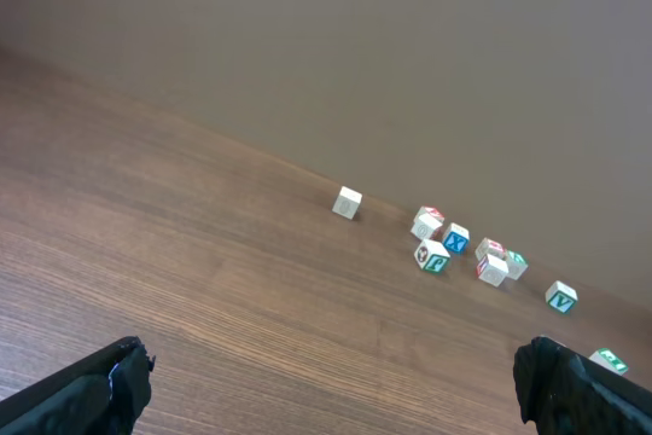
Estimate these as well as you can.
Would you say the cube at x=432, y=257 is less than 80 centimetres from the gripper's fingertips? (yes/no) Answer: yes
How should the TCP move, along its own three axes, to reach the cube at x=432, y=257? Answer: right by 11.8 centimetres; down by 19.3 centimetres; forward by 35.8 centimetres
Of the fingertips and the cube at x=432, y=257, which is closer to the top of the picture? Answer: the cube at x=432, y=257
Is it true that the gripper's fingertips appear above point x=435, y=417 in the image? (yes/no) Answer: yes
